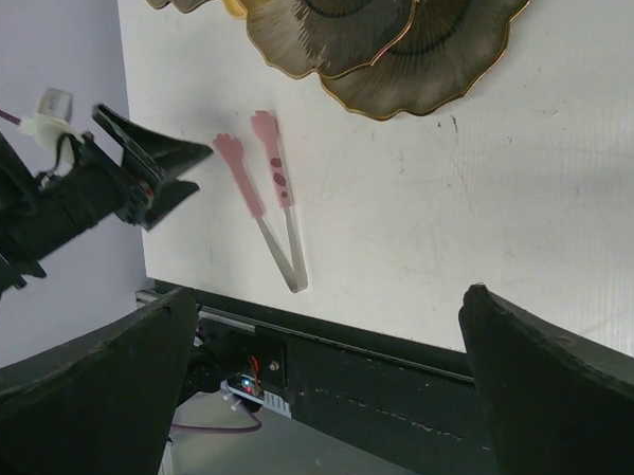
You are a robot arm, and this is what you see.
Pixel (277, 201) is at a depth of 61.8 centimetres.
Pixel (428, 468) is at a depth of 53.0 centimetres.
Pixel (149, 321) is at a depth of 11.2 centimetres.
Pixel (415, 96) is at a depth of 44.1 centimetres.
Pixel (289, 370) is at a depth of 66.2 centimetres.
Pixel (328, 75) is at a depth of 35.6 centimetres.
